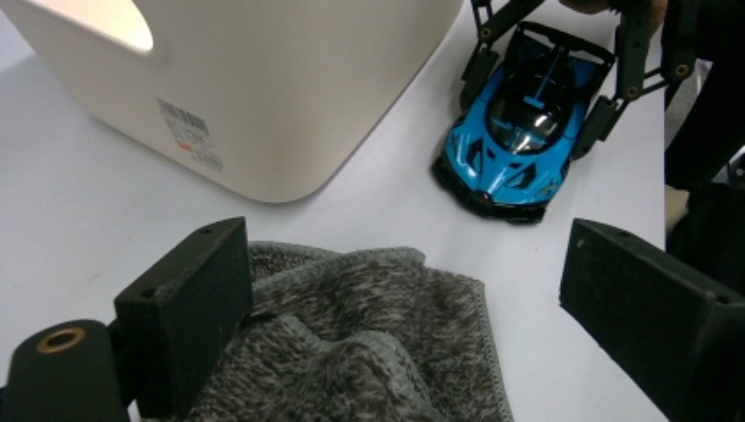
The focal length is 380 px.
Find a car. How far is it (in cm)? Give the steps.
Pixel: (499, 166)
Edges: (478, 213), (567, 33)
Apparent span = √((567 - 478)² + (213 - 33)²) = 201 px
Actual span ≈ 11.6 cm
Distance from the camera = focal length · actual span / apparent span = 380 · 11.6 / 201 = 21.9 cm
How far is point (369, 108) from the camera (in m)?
0.207
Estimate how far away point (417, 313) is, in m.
0.143
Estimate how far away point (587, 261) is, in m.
0.088
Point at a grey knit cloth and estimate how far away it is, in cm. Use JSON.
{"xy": [362, 343], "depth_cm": 12.4}
